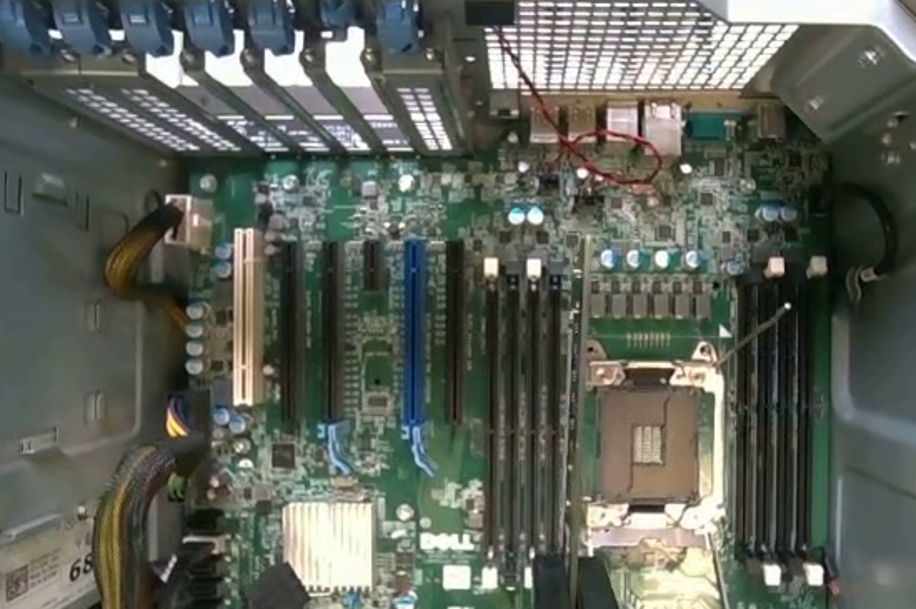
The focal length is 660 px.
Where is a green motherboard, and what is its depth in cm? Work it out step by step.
Pixel: (412, 438)
Endpoints: (214, 433), (826, 374)
Span in the image = sqrt((826 - 214)^2 + (433 - 374)^2) = 615 px
Real span ≈ 30.4 cm
Distance from the camera = focal length * real span / span in the image = 660 * 30.4 / 615 = 32.6 cm
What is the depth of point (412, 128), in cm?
28.3
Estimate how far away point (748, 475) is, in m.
0.33
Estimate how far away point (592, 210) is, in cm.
32.8
